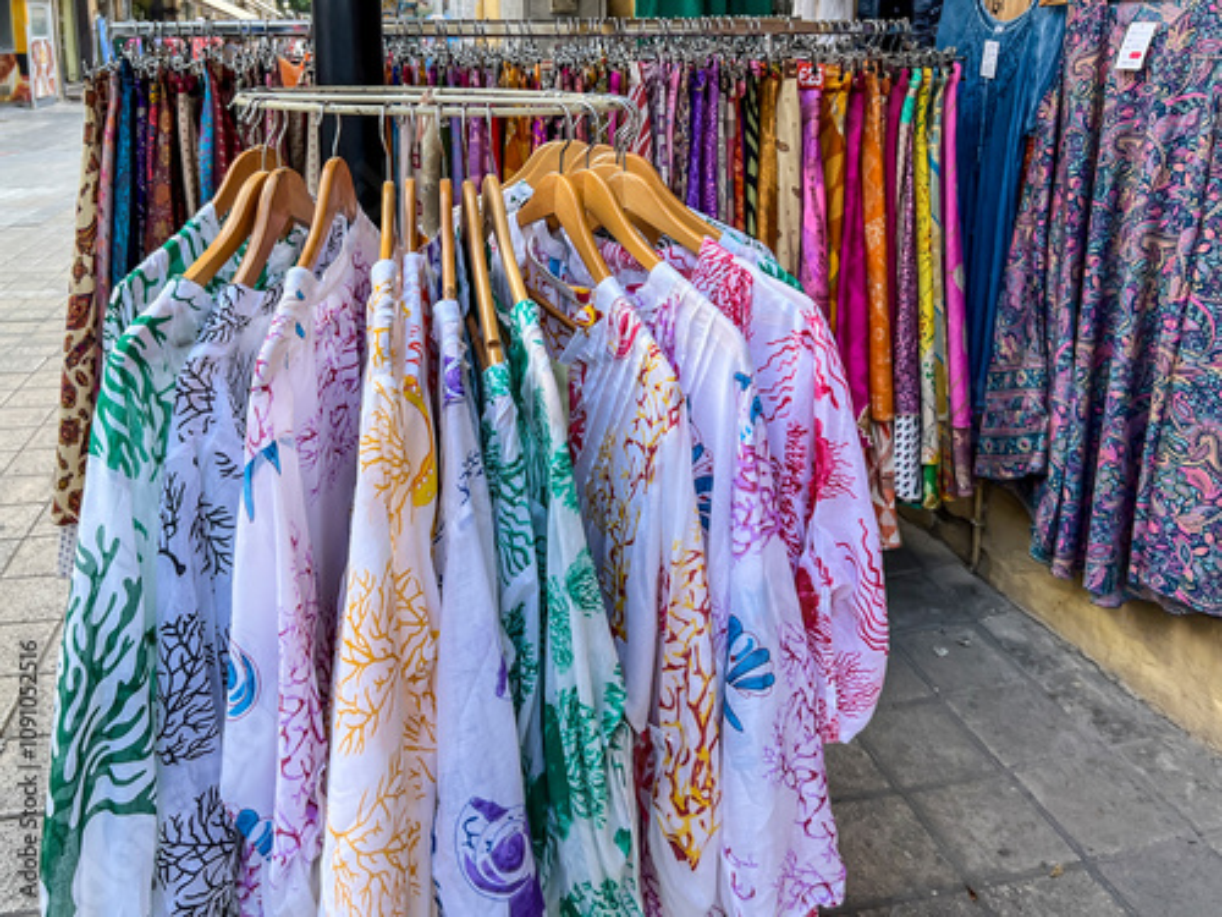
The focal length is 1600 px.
1. Work out how far the point at 216,50 is from the camera's viewpoint.
2.63 m
2. Calculate the distance from the clothing rack at 543,25 to the sleeve of shirt at 841,553.
1.57 m
3. What depth would a depth sensor at the camera report for the wooden hanger at 480,277?
1.66 m
4. Which object, the sleeve of shirt at 841,553 or the clothing rack at 543,25, has more distance to the camera?
The clothing rack
5. what is distance of the pink coral print shirt at 807,475 to the camera
1.68 m
